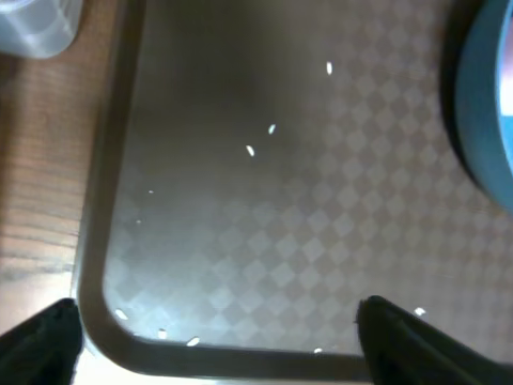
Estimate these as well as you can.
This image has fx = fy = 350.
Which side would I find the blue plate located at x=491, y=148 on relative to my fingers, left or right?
Right.
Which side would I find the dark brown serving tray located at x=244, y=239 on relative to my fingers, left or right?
Right.
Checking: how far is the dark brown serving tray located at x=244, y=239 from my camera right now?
20.3 cm.
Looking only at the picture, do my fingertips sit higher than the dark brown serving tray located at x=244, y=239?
No.
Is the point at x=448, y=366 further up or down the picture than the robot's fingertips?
Down.
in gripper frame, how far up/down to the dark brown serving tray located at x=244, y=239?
Down 4.1 cm.
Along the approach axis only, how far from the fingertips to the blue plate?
10.7 cm.
